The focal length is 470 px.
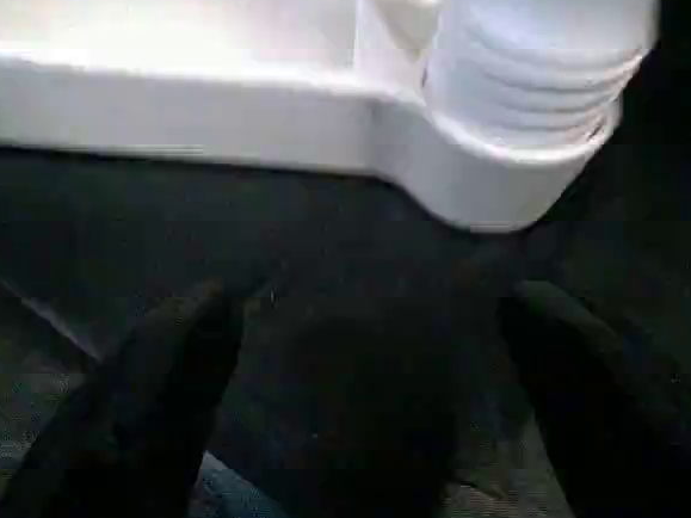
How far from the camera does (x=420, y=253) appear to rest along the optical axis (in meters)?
0.14

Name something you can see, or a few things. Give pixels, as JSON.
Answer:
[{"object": "round corner socket", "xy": [488, 191]}]

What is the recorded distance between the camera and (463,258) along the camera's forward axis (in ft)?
0.47

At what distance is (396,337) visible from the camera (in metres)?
0.13

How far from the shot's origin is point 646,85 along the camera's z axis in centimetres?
19.1
